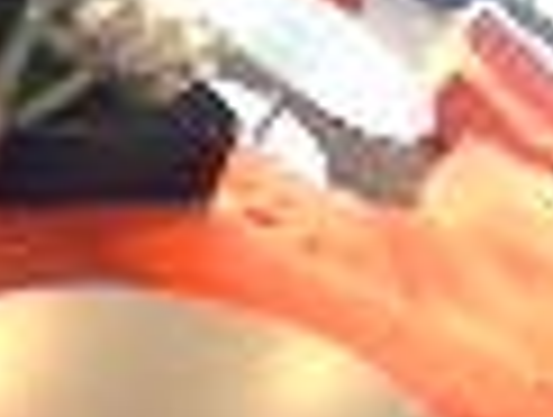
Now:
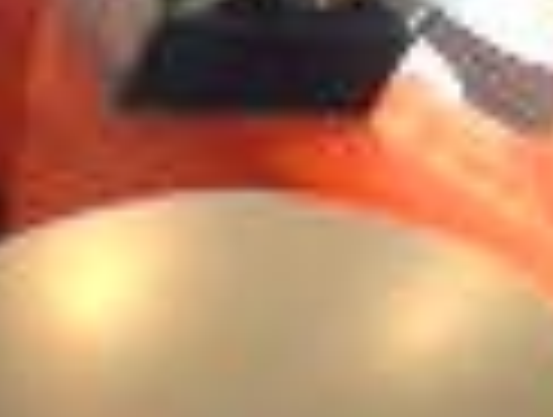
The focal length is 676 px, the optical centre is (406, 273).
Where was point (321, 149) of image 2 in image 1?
[169, 239]
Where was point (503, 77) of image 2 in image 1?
[358, 151]
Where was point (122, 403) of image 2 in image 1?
out of view
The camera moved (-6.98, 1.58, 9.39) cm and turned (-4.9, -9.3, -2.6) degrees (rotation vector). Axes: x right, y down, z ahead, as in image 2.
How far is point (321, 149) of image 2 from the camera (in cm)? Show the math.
In image 1: (169, 239)
Lens distortion: too large to triangulate
Depth ≈ 83.2 cm
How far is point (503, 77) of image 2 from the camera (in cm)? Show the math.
In image 1: (358, 151)
Lens distortion: too large to triangulate
Depth ≈ 262.5 cm
